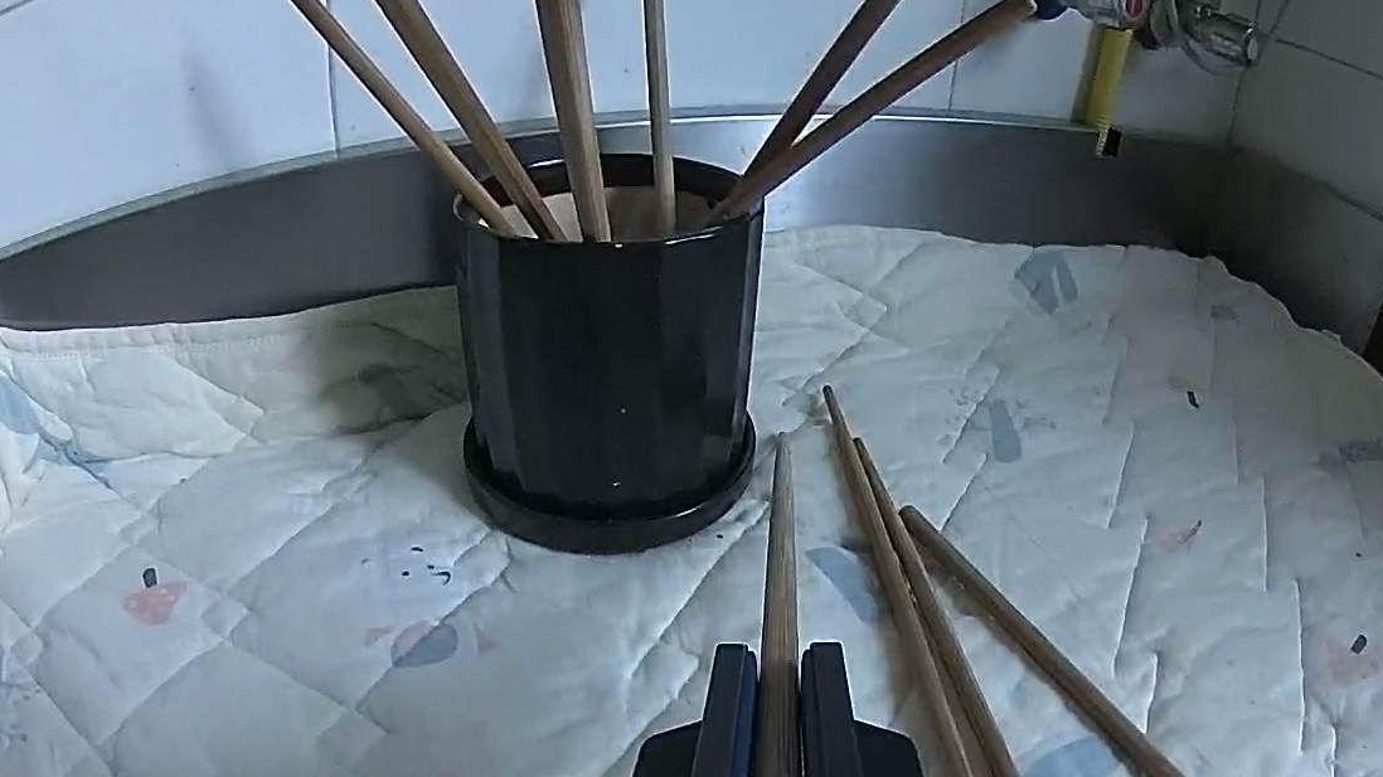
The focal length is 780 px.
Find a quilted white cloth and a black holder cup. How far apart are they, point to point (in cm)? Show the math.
Quilted white cloth: at (227, 647), depth ≈ 20.1 cm
Black holder cup: at (611, 437), depth ≈ 24.3 cm
Difference across the image ≈ 14.4 cm
Depth difference = 24.3 - 20.1 = 4.2 cm
Distance = sqrt(difference across the image^2 + depth difference^2) = sqrt(14.4^2 + 4.2^2) = 15.0 cm
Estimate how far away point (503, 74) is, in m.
0.298
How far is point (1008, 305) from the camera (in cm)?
42.4
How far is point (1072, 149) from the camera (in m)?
0.444
